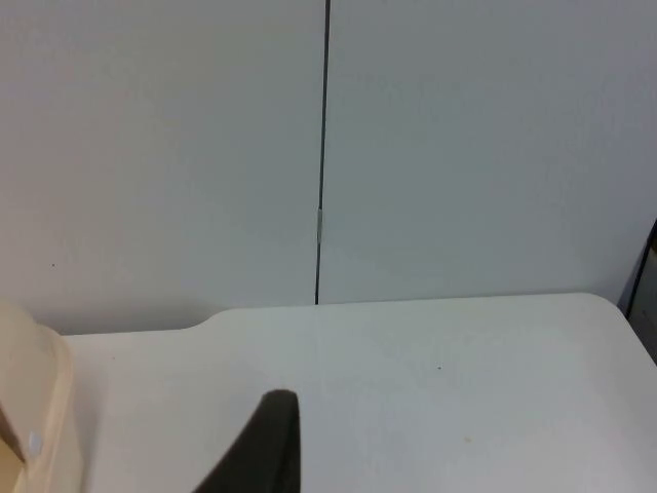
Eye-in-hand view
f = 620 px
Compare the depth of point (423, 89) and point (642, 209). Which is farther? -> point (642, 209)
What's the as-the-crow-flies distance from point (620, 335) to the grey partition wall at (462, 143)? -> 319 millimeters
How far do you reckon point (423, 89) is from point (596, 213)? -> 274 millimeters
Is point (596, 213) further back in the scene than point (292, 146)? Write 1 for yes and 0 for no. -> 1
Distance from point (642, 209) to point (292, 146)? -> 410 millimeters
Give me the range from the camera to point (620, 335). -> 748 millimeters
